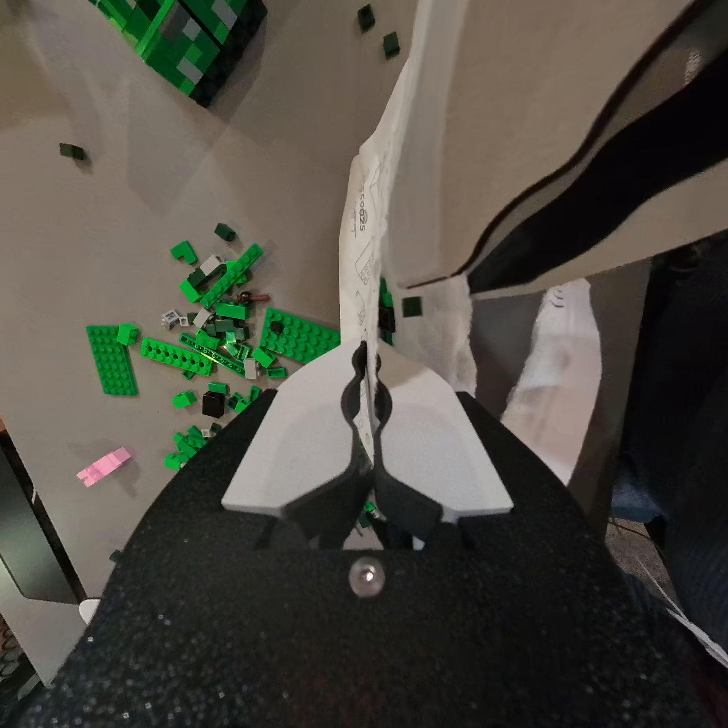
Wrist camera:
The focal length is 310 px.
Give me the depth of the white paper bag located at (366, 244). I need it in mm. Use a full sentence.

Seen from the camera, the white paper bag located at (366, 244) lies at a depth of 123 millimetres.

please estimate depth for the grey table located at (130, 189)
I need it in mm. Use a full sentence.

Along the camera's viewing axis, the grey table located at (130, 189) is 227 millimetres out.

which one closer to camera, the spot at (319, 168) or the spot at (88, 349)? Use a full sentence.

The spot at (319, 168) and the spot at (88, 349) differ in depth, and the closer of them is the spot at (319, 168).

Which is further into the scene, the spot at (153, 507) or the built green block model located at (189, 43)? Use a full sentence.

Out of the spot at (153, 507) and the built green block model located at (189, 43), the one further from the camera is the built green block model located at (189, 43).

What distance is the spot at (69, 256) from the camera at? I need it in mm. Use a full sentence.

The distance between the lens and the spot at (69, 256) is 252 millimetres.

